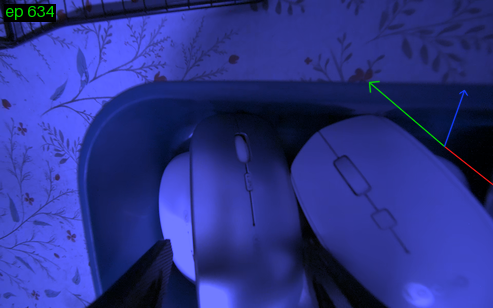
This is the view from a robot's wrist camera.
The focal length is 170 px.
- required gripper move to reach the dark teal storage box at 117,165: left: 6 centimetres, then up: 4 centimetres, then forward: 1 centimetre
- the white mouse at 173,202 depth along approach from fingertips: 2 centimetres
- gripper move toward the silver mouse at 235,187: left: 0 centimetres, then up: 3 centimetres, then forward: 1 centimetre
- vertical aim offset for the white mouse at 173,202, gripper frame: up: 1 centimetre
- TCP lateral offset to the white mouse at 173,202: left: 4 centimetres
